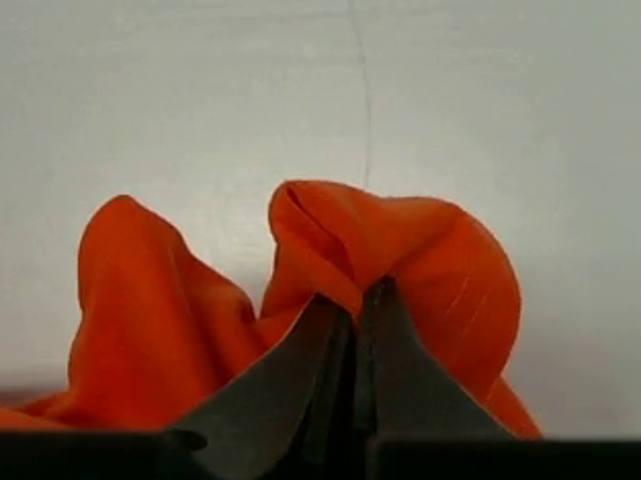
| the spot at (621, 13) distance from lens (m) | 0.262 |
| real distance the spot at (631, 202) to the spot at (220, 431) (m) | 0.211 |
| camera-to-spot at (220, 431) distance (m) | 0.080 |
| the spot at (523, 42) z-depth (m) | 0.263 |
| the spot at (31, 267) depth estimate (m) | 0.265 |
